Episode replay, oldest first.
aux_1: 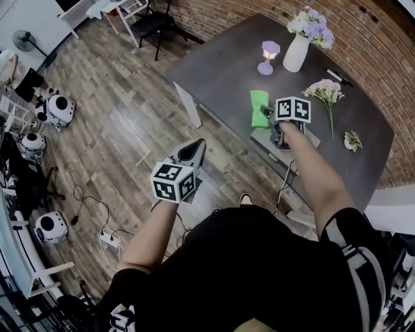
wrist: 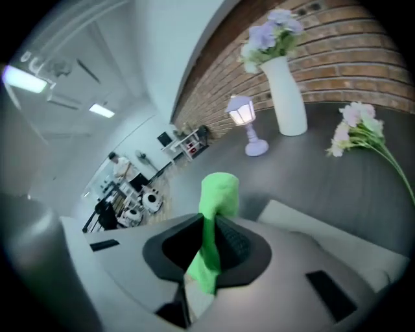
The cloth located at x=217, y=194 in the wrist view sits 0.12 m from the camera.
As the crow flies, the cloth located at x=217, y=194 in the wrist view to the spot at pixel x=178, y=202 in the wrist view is 0.27 m.
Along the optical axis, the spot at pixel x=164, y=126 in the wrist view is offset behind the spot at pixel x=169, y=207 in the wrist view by 1.97 m.
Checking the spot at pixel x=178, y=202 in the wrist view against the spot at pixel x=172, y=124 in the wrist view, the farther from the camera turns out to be the spot at pixel x=172, y=124 in the wrist view.
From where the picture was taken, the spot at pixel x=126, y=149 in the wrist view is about 3.34 m away.
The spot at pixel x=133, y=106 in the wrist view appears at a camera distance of 2.97 m.
